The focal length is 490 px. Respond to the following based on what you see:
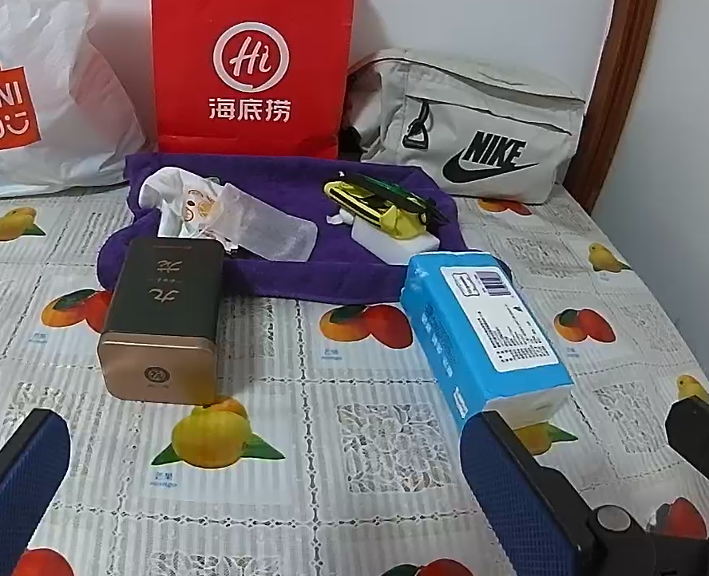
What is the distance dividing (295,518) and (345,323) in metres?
0.185

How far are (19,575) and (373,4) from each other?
0.731m

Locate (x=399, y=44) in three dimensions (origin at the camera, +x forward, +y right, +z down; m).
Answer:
(0.649, 0.077, -0.350)

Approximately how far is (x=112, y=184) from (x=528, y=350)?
1.583 feet

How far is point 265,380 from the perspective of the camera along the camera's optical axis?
14.45 inches

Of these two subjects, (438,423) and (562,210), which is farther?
(562,210)

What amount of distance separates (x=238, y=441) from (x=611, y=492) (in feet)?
0.981

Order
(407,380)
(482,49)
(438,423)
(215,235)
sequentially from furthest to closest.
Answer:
(482,49), (215,235), (407,380), (438,423)

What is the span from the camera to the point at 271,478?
0.304 m

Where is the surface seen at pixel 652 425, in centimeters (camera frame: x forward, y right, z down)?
(39.9, 29.4, 13.0)

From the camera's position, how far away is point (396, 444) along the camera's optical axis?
0.345 metres

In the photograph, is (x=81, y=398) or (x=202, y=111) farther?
(x=202, y=111)

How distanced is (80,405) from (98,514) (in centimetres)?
9.1

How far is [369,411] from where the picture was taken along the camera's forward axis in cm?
36.5

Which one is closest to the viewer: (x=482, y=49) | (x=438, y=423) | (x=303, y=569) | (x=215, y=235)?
(x=303, y=569)

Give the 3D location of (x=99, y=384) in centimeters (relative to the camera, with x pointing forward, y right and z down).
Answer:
(32.7, -18.9, 7.5)

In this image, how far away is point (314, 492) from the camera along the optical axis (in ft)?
0.994

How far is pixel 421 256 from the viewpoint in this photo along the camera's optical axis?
1.394 ft

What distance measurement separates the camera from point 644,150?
71.4 centimetres

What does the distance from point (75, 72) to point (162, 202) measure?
6.65 inches

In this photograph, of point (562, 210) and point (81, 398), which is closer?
point (81, 398)

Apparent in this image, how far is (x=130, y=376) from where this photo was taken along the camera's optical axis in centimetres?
30.7

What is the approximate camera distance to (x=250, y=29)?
1.568 feet
